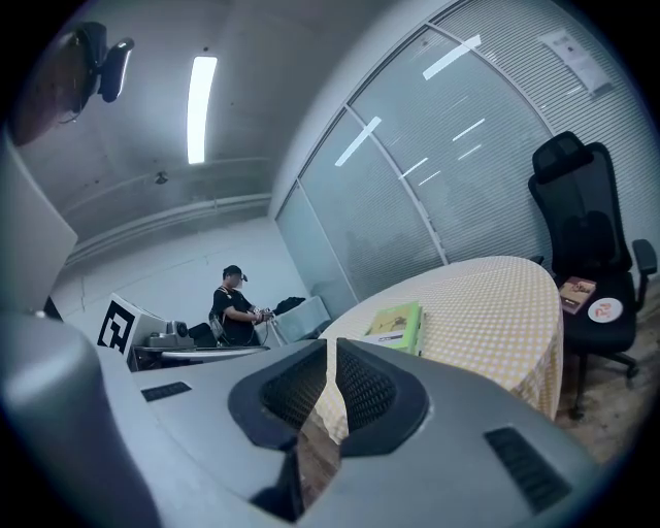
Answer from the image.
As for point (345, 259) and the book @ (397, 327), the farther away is point (345, 259).
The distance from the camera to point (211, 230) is 2.33 m.
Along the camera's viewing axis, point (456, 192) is 0.83 m out.
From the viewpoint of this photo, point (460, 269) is 0.67 m away.
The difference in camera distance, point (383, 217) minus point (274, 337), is -0.65 m.
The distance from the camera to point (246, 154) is 2.14 m.
